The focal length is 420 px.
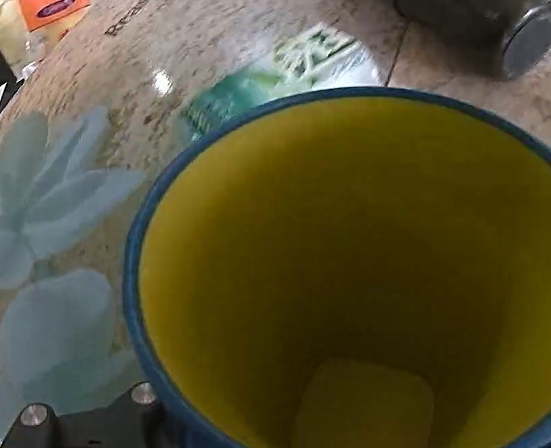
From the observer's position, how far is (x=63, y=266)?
0.723 ft

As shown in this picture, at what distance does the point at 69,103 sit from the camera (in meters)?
0.295

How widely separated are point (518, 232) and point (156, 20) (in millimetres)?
345

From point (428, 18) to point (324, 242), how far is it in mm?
178

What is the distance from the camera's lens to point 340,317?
0.139m

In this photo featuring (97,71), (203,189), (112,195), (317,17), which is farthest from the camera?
(97,71)

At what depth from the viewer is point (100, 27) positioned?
1.135 ft

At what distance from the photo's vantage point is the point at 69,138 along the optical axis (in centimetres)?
27.3

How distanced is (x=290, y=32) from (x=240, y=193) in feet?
0.756

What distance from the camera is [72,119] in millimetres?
283

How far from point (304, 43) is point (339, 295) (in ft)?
0.363

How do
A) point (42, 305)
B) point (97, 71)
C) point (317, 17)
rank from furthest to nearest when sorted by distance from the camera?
point (97, 71) → point (317, 17) → point (42, 305)

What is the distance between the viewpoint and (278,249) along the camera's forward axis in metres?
0.104

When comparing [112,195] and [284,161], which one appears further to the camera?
[112,195]

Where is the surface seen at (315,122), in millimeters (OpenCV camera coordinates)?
(7, -20, 81)

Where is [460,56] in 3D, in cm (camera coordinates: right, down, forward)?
(11.5, -10.8, 23.3)

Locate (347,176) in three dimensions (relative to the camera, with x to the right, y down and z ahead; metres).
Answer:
(0.016, -0.011, 0.091)

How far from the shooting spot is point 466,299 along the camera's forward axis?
0.329ft

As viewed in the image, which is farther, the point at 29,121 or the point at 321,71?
the point at 29,121

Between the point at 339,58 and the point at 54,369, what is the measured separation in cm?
20.8

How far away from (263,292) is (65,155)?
0.224 m

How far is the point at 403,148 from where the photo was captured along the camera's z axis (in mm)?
82

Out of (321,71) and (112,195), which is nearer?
(321,71)
